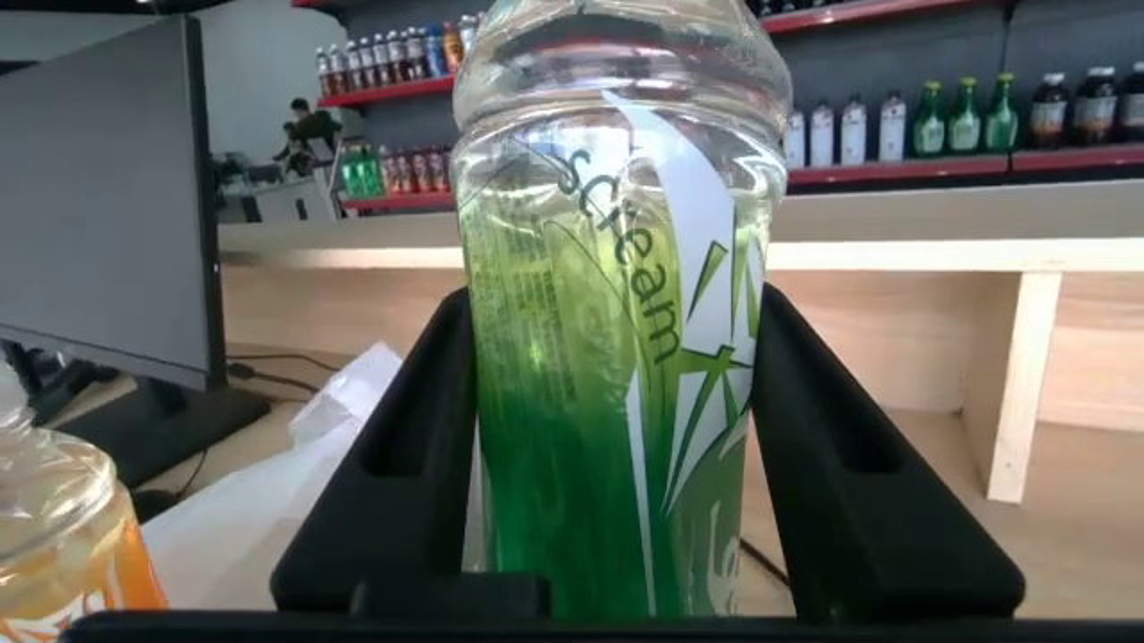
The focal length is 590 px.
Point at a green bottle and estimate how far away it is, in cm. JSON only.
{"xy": [926, 122], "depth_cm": 158.8}
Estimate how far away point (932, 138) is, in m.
1.592
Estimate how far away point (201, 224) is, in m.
0.406
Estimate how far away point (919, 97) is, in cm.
173.2
